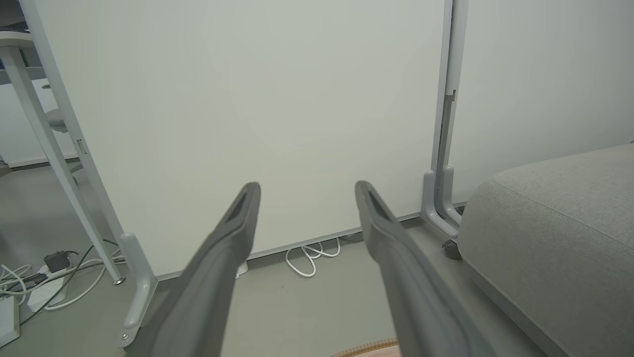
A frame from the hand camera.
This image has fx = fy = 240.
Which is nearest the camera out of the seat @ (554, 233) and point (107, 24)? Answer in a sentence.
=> The seat @ (554, 233) is nearer the lens.
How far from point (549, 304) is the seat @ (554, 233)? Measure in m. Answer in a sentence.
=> My estimate is 0.132 m.
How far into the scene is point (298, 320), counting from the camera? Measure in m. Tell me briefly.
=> Around 0.641 m.
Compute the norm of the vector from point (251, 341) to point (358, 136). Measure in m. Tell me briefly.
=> ~0.620 m
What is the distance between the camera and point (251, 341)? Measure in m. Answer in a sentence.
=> It's roughly 0.596 m from the lens.
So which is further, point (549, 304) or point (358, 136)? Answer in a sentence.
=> Point (358, 136), it's more distant.
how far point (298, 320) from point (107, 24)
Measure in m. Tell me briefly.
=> roughly 0.827 m
